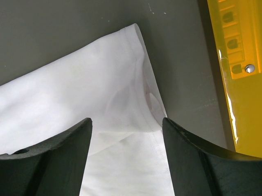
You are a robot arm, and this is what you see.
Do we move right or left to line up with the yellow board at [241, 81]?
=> Easy: right.
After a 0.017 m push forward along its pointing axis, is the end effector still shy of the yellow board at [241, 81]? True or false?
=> True
